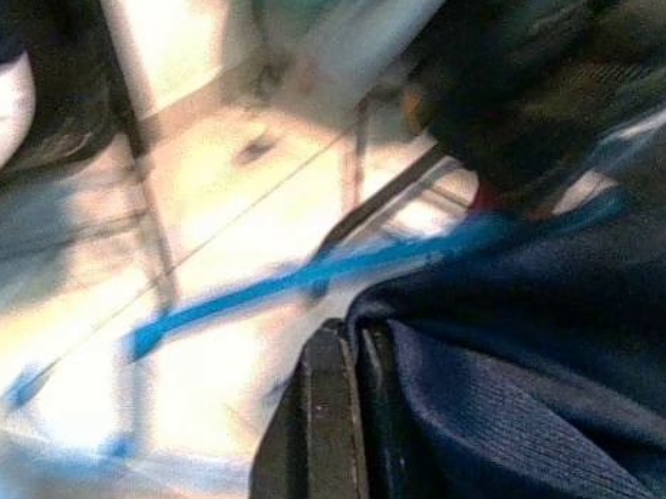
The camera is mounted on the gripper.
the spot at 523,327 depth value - 0.097 m
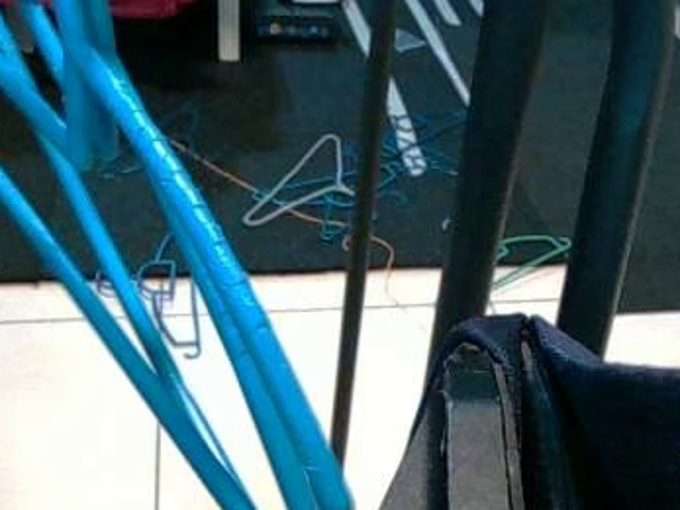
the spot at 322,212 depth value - 1.391 m
